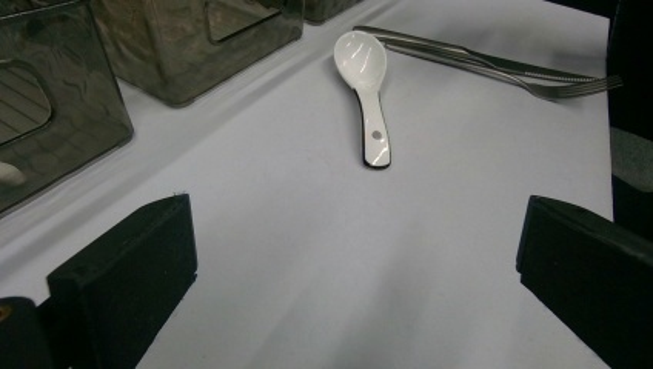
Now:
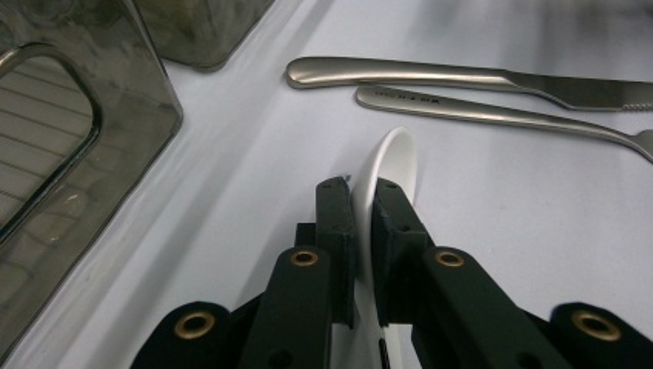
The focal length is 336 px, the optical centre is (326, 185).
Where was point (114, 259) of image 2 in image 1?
[265, 67]
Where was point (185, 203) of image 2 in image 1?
[297, 59]
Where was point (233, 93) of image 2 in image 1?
[324, 33]
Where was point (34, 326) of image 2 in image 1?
[234, 76]
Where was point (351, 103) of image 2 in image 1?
[381, 47]
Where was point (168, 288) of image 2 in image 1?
[287, 79]
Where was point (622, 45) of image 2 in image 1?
[539, 55]
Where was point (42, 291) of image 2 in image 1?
[242, 63]
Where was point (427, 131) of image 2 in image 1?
[416, 62]
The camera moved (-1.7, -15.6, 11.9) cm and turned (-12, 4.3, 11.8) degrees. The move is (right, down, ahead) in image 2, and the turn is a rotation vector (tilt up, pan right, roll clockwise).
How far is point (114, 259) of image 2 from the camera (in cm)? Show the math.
Match in image 1: (265, 67)
Lens distortion: small
With the camera's turn undone = (265, 67) rotated by (12, -4.3, -11.8) degrees = (197, -2)
Parallax in y = -2 - 259 = -261 px
Pixels from centre = -2 - 185 = -187 px
Depth = (focal length * move down - pixels from centre * move ahead) / parallax = (336 * (-15.6) - (-187) * 11.9) / (-261) = (-5241.6 - (-2225.3)) / (-261) = -3016.3 / (-261) = 11.6 cm
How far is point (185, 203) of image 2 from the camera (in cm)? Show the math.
Match in image 1: (297, 59)
Lens distortion: small
With the camera's turn undone = (297, 59) rotated by (12, -4.3, -11.8) degrees = (231, -18)
Parallax in y = -18 - 203 = -221 px
Pixels from centre = -18 - 185 = -203 px
Depth = (focal length * move down - pixels from centre * move ahead) / parallax = (336 * (-15.6) - (-203) * 11.9) / (-221) = (-5241.6 - (-2415.7)) / (-221) = -2825.9 / (-221) = 12.8 cm
